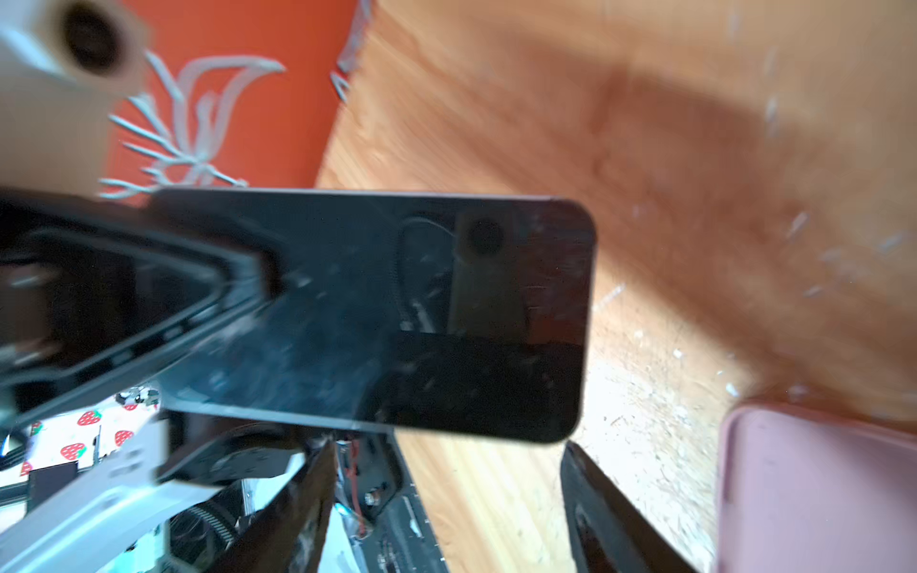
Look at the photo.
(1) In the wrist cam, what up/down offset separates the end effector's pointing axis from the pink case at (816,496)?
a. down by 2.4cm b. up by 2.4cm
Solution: a. down by 2.4cm
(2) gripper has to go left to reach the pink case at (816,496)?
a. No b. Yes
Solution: a. No
